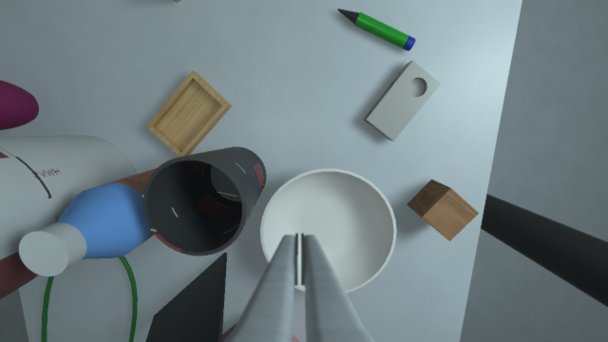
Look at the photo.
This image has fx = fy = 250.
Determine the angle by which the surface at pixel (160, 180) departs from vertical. approximately 2 degrees
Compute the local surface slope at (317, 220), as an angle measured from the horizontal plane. approximately 0 degrees
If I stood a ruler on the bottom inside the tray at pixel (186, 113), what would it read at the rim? approximately 0.008 meters
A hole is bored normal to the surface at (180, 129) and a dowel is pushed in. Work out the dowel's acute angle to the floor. approximately 90 degrees
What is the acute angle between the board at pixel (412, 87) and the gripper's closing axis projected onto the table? approximately 53 degrees
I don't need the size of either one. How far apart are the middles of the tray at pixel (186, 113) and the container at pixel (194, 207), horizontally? approximately 0.084 meters
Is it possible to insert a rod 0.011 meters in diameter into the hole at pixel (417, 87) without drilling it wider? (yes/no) yes
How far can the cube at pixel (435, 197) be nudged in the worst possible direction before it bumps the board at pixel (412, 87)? approximately 0.069 meters
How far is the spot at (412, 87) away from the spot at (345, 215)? approximately 0.160 meters
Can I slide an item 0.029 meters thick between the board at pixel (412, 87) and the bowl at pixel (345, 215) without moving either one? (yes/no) yes
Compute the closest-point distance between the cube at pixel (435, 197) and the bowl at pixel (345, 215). approximately 0.026 meters
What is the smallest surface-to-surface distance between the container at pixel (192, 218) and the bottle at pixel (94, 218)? approximately 0.011 meters
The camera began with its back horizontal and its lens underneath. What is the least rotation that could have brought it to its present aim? approximately 11 degrees
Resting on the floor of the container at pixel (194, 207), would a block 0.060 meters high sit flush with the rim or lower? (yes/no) yes
